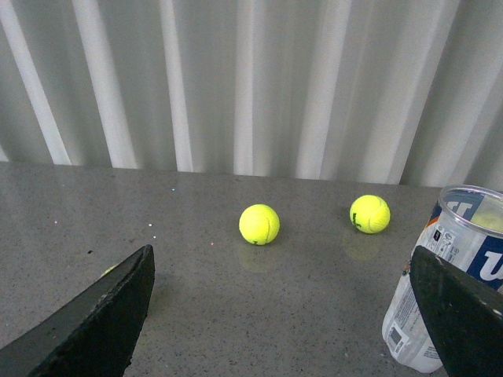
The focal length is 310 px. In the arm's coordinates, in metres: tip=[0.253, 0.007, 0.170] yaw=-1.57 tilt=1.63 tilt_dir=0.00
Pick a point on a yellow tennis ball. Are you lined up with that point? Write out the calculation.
Yellow tennis ball: at (259, 220)
Where the gripper would land if lowered vertically: below the image
Error right in the image: about 0.012 m
Error up in the image: about 0.354 m
Image right, in the arm's axes = (cos(yaw), sin(yaw)) = (cos(-1.57), sin(-1.57)) = (0.001, -1.000)
Image up, in the arm's axes = (-sin(yaw), cos(yaw)) = (1.000, 0.001)
Move = error right * image right + error up * image up = 0.012 * (0.001, -1.000) + 0.354 * (1.000, 0.001) = (0.354, -0.012) m
Goal = tip + move = (0.253, 0.007) + (0.354, -0.012) = (0.607, -0.005) m
Length of the move = sqrt(0.354^2 + (-0.012)^2) = 0.354 m
Lined up (within 0.02 m)? 0.354 >= 0.02, so no
